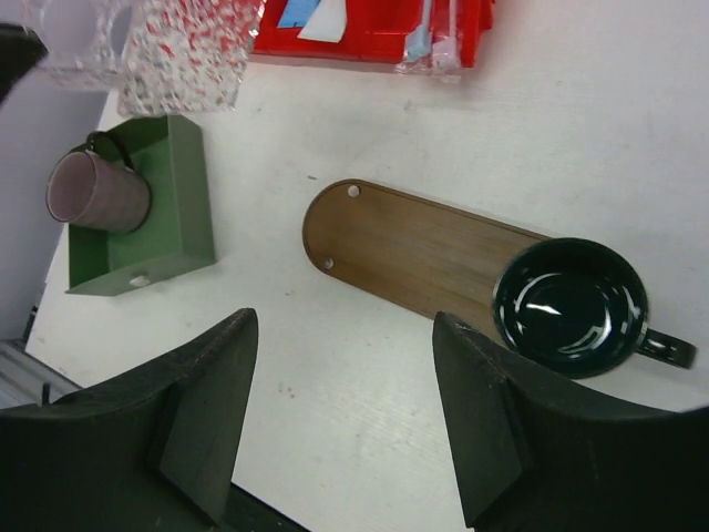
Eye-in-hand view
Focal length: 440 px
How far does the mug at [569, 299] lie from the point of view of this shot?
It's about 13.3 inches away.
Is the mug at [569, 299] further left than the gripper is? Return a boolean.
false
